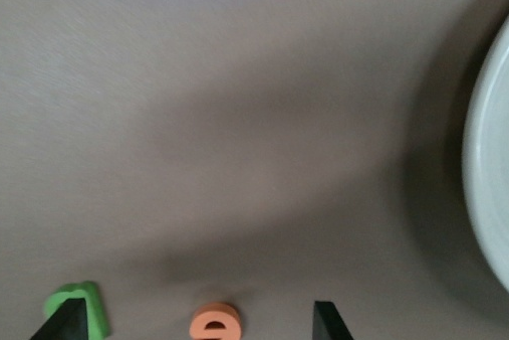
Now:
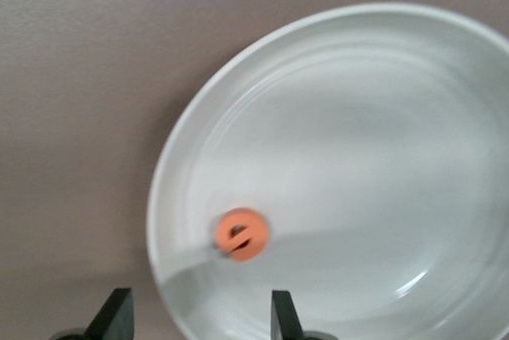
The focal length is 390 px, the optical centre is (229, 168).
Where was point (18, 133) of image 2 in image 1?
[278, 134]
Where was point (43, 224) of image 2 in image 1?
[314, 226]
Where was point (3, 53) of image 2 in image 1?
[253, 53]
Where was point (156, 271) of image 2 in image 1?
[483, 236]
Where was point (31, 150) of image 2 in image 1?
[293, 148]
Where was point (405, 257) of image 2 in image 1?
out of view
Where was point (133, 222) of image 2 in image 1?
[408, 200]
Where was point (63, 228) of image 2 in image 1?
[336, 225]
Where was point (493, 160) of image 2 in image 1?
out of view
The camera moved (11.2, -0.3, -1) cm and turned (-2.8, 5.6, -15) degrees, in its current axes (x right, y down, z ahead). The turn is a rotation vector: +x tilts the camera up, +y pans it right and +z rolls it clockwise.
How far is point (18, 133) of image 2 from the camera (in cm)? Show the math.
In image 1: (278, 134)
Lens distortion: small
Without the rotation = (278, 134) rotated by (2.8, -5.6, 15) degrees = (250, 124)
Parallax in x = 250 - 18 = 232 px
Pixels from centre = 250 - 229 = 21 px
Depth = (focal length · move right - pixels from centre · move ahead) / parallax = (390 · 11.2 - 21 · (-1)) / 232 = (4368 - (-21)) / 232 = 4389 / 232 = 18.9 cm
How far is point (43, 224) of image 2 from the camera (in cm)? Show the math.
In image 1: (314, 226)
Lens distortion: small
Without the rotation = (314, 226) rotated by (2.8, -5.6, 15) degrees = (260, 221)
Parallax in x = 260 - 43 = 217 px
Pixels from centre = 260 - 229 = 31 px
Depth = (focal length · move right - pixels from centre · move ahead) / parallax = (390 · 11.2 - 31 · (-1)) / 217 = (4368 - (-31)) / 217 = 4399 / 217 = 20.3 cm
